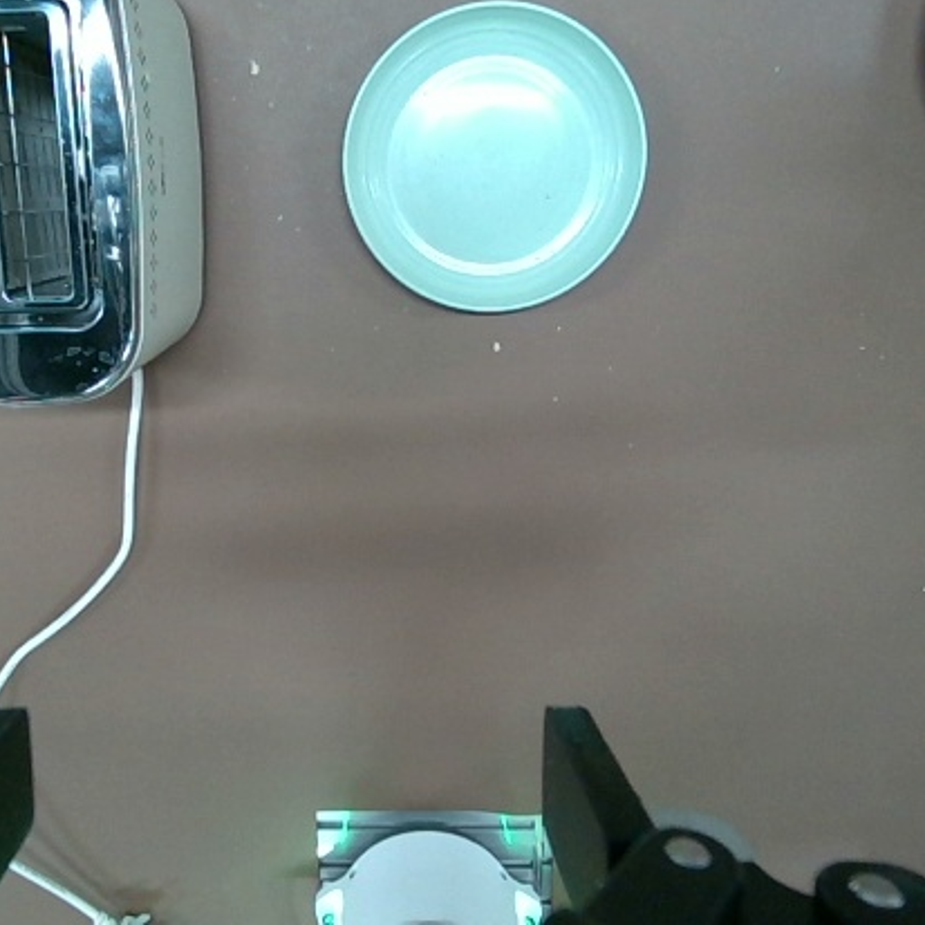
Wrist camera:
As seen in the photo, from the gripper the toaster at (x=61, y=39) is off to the left.
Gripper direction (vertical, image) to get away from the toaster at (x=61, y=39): down.
